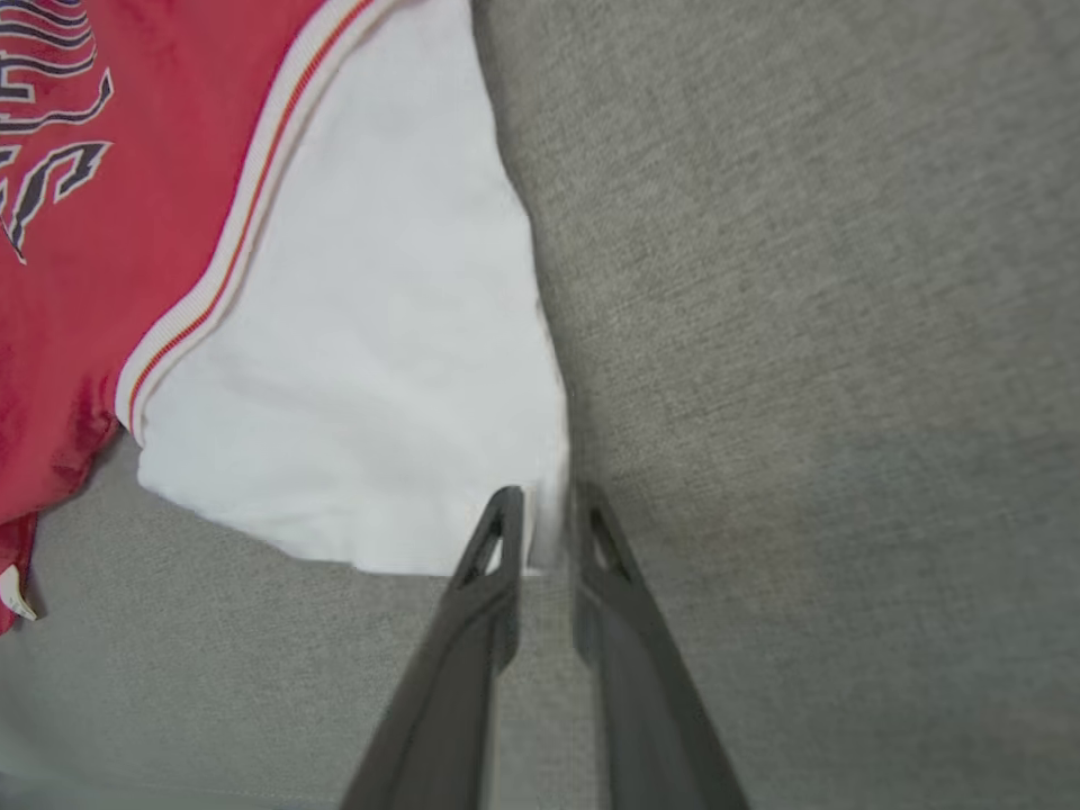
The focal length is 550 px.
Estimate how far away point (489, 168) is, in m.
0.126
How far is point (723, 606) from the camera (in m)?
0.108
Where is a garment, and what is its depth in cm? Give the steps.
Location: (363, 403)
Edges: (319, 106), (363, 569)
Size in pixels = √((363 − 319)² + (569 − 106)²) = 465 px
Actual size ≈ 12.1 cm
Distance = focal length × actual size ÷ size in pixels = 550 × 12.1 ÷ 465 = 14.3 cm
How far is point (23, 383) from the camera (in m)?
0.223
